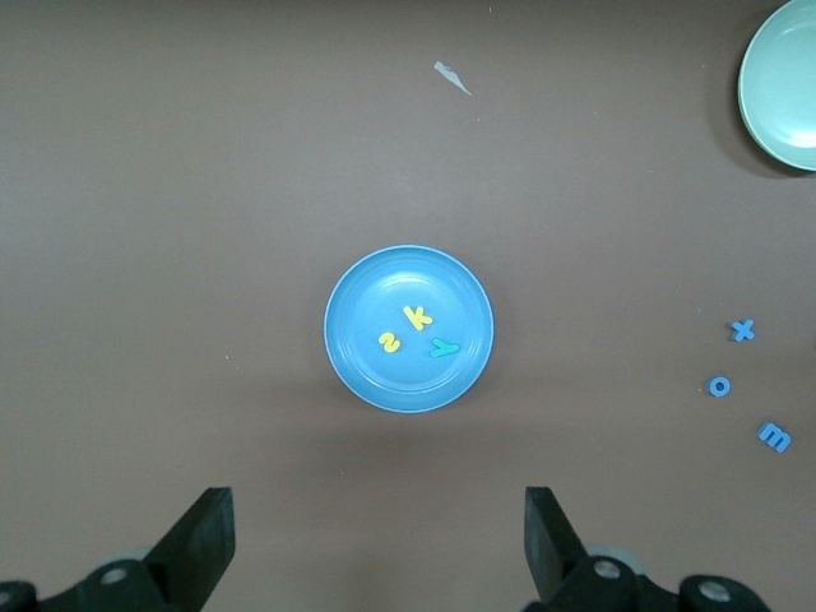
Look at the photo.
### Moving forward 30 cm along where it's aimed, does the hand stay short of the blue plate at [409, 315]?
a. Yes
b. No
a.

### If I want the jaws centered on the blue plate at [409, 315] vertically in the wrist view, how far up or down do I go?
2.0 cm up

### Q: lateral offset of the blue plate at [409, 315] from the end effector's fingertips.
0.7 cm right

